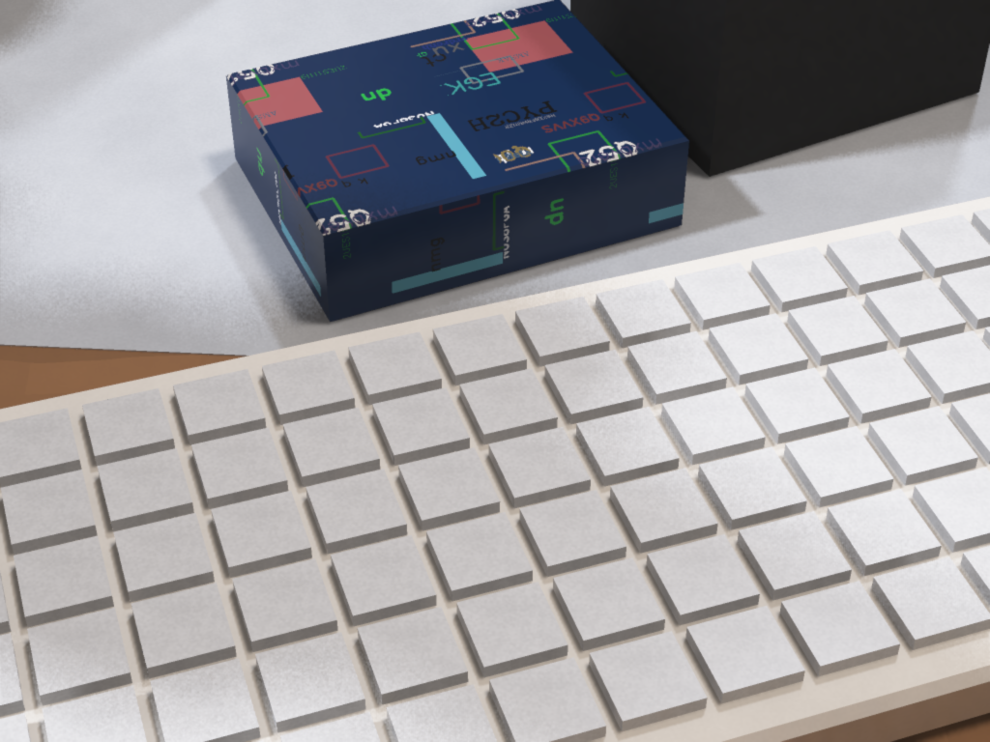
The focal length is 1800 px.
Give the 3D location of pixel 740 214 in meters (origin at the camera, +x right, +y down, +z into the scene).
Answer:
(0.061, -0.039, 0.450)

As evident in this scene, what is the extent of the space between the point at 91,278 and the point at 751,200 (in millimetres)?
165

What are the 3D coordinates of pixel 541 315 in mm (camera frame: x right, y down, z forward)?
(10, -12, 394)

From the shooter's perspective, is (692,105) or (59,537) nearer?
(59,537)

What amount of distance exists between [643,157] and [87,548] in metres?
0.164

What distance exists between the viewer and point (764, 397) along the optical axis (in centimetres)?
37.4

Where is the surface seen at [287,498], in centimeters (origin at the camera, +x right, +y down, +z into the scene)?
(-4.1, 2.5, 35.2)

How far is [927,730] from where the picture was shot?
329 millimetres

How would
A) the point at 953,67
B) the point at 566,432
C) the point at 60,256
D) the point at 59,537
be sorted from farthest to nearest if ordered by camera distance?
the point at 953,67, the point at 60,256, the point at 566,432, the point at 59,537

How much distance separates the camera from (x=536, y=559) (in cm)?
34.4

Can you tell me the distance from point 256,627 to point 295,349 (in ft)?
0.265

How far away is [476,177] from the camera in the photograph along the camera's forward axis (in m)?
0.416

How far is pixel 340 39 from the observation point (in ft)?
1.679

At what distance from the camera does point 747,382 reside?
38.2 cm

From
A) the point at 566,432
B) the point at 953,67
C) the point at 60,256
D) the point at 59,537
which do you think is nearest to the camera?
the point at 59,537

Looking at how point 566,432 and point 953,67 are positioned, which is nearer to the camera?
point 566,432

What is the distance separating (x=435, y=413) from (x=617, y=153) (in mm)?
90

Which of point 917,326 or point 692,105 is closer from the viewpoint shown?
point 917,326

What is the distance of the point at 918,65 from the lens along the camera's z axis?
1.549 feet

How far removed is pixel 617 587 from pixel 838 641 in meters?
0.041

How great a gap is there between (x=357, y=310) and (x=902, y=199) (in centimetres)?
14.3

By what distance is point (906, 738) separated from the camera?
0.330m

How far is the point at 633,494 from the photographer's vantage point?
353 millimetres
